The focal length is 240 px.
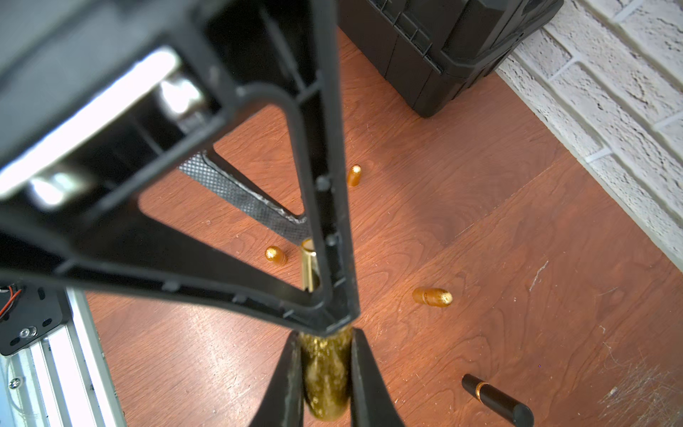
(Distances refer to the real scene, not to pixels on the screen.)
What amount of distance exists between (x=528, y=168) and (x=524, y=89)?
147mm

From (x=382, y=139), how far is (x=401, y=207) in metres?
0.107

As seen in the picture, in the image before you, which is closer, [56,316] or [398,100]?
[56,316]

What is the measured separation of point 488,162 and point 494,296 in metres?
0.189

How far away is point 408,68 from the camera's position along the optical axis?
350mm

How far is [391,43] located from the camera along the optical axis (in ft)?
1.145

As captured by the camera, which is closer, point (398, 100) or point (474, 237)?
point (474, 237)

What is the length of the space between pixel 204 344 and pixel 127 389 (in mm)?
92

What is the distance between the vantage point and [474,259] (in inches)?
13.21

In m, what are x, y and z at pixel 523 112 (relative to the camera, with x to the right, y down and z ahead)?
(0.329, -0.153, 0.406)

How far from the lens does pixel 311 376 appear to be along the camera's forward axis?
0.236 ft

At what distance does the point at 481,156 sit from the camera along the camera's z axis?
1.247 feet

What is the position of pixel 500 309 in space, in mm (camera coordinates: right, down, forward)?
(228, 124, 319)

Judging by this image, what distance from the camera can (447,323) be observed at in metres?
0.312

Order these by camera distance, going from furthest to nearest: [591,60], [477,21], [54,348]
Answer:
[591,60]
[54,348]
[477,21]

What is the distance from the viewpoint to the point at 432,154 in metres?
0.377

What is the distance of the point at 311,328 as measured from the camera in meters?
0.074
